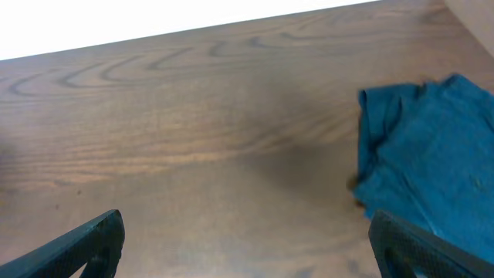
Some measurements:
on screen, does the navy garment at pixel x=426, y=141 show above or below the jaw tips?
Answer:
above
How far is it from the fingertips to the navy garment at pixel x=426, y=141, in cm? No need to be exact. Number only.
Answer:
38
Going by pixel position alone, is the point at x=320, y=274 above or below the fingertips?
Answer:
below
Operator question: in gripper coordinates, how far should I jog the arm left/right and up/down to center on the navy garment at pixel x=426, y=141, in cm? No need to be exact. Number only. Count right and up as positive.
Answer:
[27, -9]
